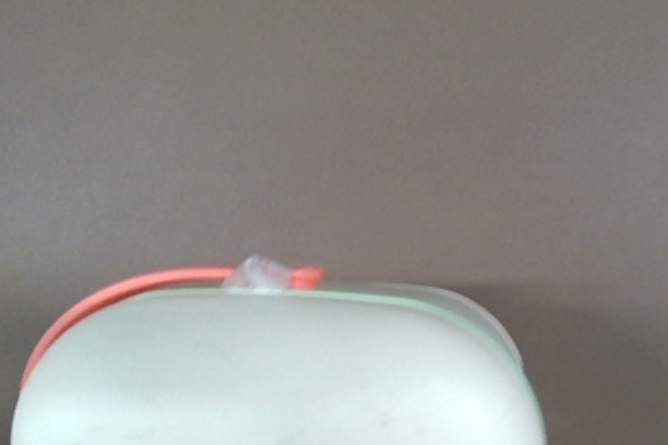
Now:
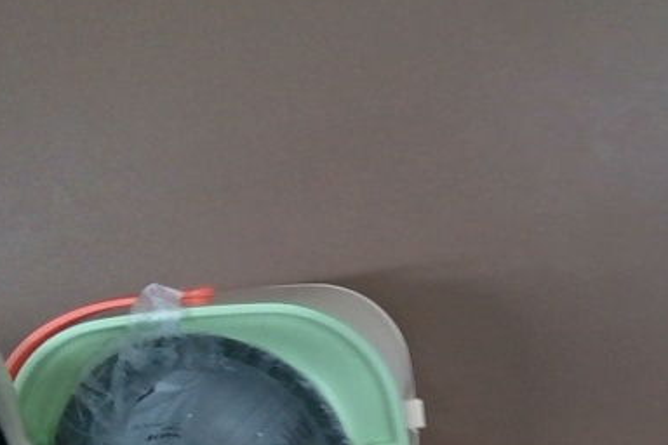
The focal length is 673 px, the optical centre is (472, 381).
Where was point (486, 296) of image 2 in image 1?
[624, 330]
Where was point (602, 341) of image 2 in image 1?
out of view
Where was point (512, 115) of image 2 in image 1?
out of view
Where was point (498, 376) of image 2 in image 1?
[623, 428]
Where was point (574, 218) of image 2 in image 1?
out of view
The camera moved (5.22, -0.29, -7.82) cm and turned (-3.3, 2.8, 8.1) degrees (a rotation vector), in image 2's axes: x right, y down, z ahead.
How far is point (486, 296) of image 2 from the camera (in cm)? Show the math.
Match in image 1: (624, 330)
Lens distortion: small
With the camera's turn undone = (624, 330) rotated by (3.3, -2.8, -8.1) degrees = (579, 273)
Shift in x = 579 - 486 = 93 px
Pixels from centre = 579 - 472 = 107 px
Depth = (focal length × move right - pixels from centre × move ahead) / shift = (673 × 5.22 - 107 × (-7.82)) / 93 = (3513.06 - (-836.74)) / 93 = 4349.8 / 93 = 46.8 cm
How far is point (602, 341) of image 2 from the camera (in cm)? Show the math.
Match in image 1: out of view, so can't triangulate
Estimated depth ≈ 47.2 cm
